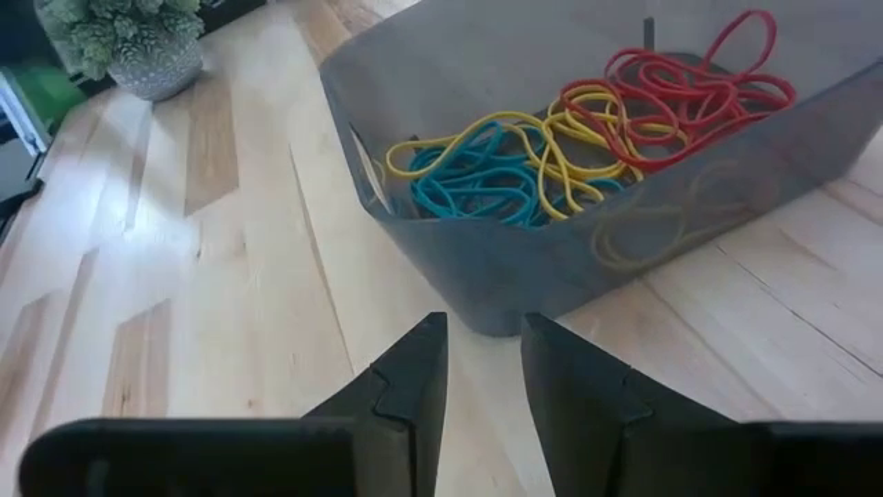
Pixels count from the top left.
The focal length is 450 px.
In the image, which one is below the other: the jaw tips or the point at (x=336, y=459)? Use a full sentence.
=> The point at (x=336, y=459) appears below the jaw tips in the image.
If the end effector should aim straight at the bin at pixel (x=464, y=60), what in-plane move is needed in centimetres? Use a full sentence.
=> The lateral and vertical move bringing the gripper in line with the bin at pixel (x=464, y=60) is 0.1 cm left and 6.6 cm up.
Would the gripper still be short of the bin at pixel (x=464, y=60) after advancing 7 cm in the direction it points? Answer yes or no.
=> Yes
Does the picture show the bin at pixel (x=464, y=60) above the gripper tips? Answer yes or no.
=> Yes.
